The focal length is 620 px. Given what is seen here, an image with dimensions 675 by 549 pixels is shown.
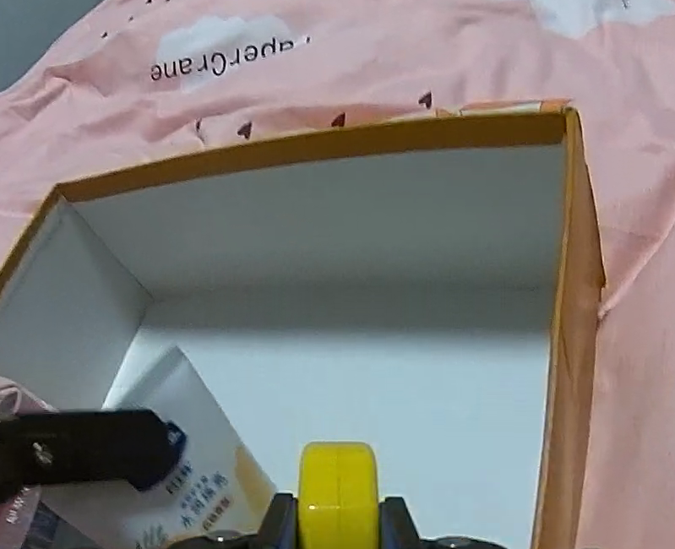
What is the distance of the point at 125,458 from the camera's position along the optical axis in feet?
0.480

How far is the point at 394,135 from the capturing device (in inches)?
10.44

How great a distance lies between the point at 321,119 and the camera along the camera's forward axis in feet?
1.548

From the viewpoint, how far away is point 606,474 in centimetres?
24.1

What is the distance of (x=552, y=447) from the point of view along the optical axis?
6.06 inches

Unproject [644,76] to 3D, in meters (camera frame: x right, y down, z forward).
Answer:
(0.255, -0.175, 0.474)

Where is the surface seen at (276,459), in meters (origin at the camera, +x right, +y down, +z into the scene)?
(-0.031, 0.093, 0.311)

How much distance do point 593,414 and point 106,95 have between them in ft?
1.946

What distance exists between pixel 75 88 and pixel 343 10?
0.308 meters

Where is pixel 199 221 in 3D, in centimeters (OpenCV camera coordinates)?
(-7.7, -3.0, 34.9)

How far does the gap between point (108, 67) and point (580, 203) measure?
59.0 cm

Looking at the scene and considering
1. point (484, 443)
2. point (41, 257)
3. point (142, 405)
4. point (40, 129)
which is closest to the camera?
point (142, 405)

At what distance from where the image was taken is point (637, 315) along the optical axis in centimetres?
27.9

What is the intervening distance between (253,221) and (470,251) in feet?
0.375

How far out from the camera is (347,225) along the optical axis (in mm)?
320

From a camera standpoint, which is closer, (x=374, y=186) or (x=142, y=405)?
(x=142, y=405)

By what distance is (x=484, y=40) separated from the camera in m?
0.520

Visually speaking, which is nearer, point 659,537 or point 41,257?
point 659,537

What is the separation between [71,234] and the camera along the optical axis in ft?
1.214

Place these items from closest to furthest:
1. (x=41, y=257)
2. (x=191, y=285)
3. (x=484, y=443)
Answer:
(x=484, y=443)
(x=41, y=257)
(x=191, y=285)

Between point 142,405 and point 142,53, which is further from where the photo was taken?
point 142,53

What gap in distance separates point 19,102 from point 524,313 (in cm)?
61.4

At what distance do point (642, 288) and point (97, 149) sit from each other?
459 millimetres
